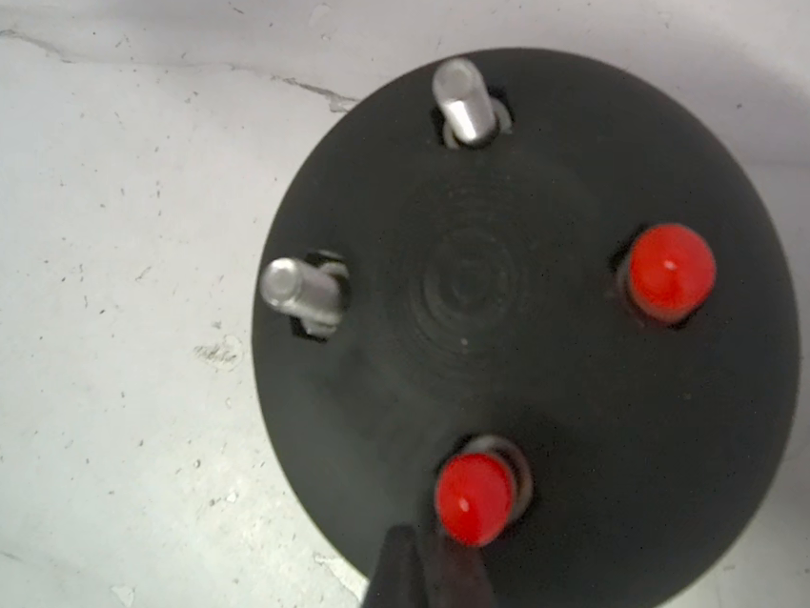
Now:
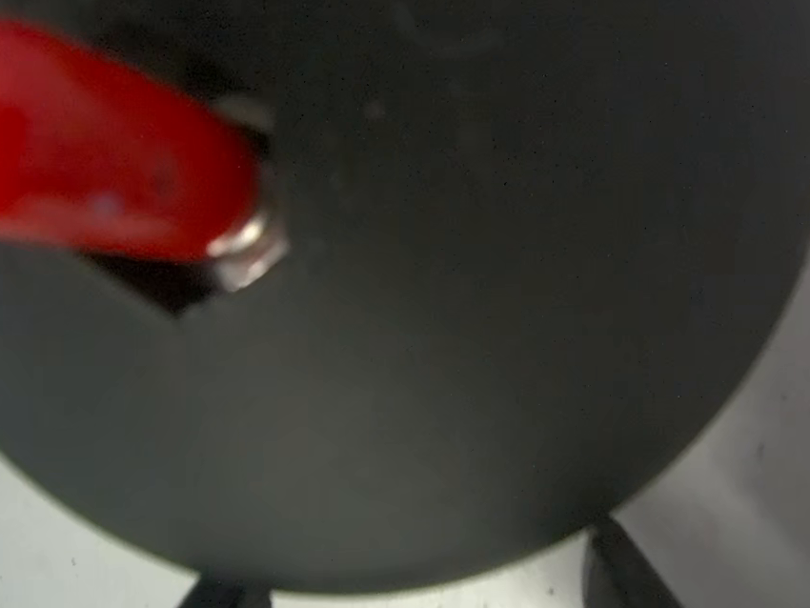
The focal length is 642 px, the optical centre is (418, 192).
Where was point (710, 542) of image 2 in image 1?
hidden
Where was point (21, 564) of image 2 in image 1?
[66, 385]
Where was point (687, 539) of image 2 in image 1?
hidden
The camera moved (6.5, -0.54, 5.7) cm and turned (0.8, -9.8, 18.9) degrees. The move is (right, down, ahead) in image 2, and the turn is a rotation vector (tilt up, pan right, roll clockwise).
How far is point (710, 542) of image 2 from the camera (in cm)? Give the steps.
Match in image 1: hidden, so can't triangulate
Depth by eye ≈ 11.9 cm
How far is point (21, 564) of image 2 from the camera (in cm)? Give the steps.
Match in image 1: (66, 385)
Lens distortion: small, but non-square pixels can throw off triangulation
Depth by eye ≈ 20.4 cm
